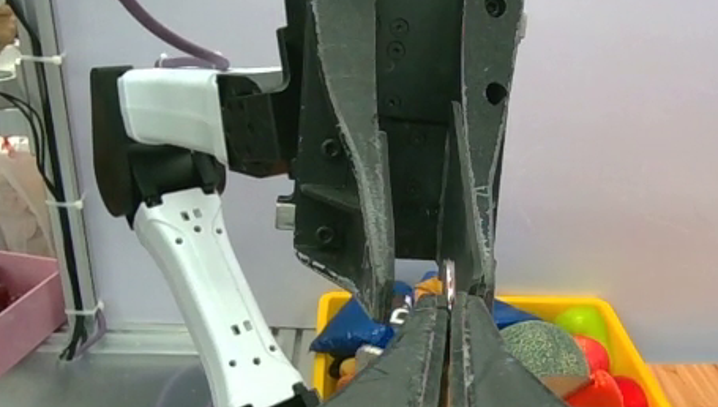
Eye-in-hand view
Given the spot at pixel (712, 396) and the spot at pixel (155, 204), return the one farther from the camera. Answer: The spot at pixel (712, 396)
What's the z-distance of the spot at pixel (270, 114) from the camera? Answer: 36.2 centimeters
Order the spot at pixel (363, 44) and the spot at pixel (502, 376) by distance to the camera: which is closest? Answer: The spot at pixel (502, 376)
Depth to the spot at pixel (644, 257), please. Answer: 83.1 centimeters
Determine the distance from the spot at pixel (712, 396) to the spot at pixel (644, 257). Answer: 18.9 centimeters
